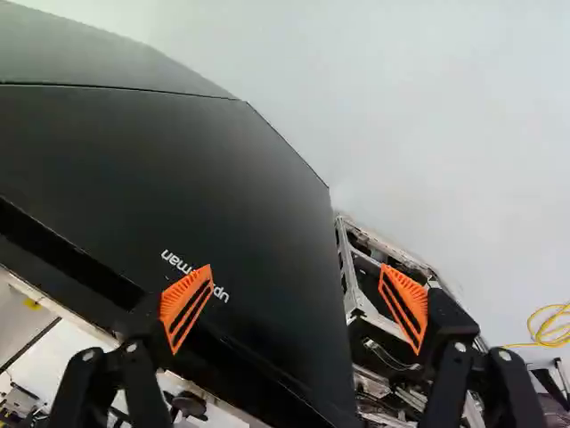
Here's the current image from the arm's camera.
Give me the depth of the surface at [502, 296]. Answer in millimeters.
The distance between the lens and the surface at [502, 296] is 1012 mm.
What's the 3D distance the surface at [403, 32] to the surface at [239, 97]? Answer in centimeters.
The 3D distance between the surface at [403, 32] and the surface at [239, 97] comes to 57.3 cm.
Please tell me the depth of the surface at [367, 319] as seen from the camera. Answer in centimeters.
Along the camera's viewing axis, the surface at [367, 319] is 45.9 cm out.
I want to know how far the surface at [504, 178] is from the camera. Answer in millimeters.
From the lens, the surface at [504, 178] is about 794 mm away.
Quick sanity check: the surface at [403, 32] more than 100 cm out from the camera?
Nope
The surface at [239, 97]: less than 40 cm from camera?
Nope
